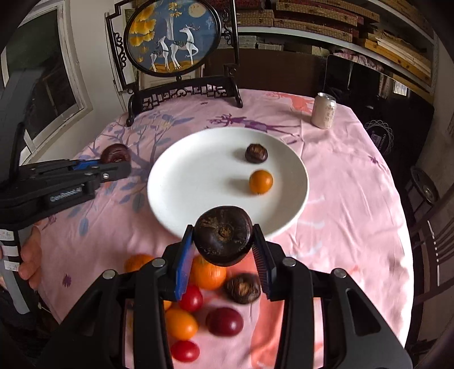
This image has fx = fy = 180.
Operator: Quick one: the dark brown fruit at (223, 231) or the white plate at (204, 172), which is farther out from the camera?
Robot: Looks like the white plate.
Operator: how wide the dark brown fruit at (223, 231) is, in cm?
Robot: Looks like 3.6cm.
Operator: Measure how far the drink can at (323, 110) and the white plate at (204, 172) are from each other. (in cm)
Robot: It's about 34.4cm.
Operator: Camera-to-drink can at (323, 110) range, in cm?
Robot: 36.9cm from the camera.
